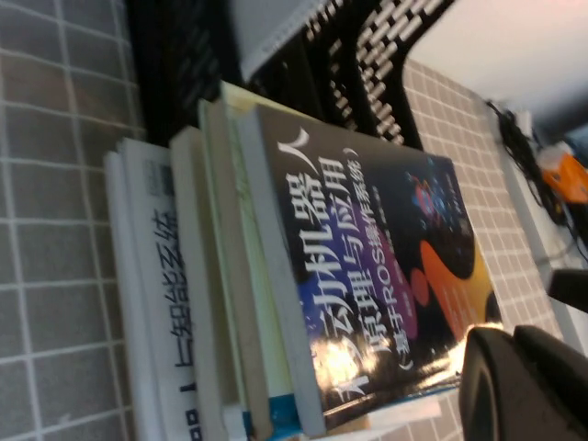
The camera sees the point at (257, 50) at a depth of 37.5 centimetres.
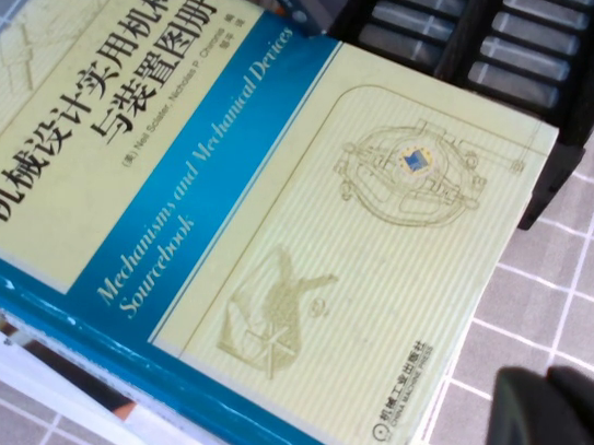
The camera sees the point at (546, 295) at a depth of 40.2 centimetres.
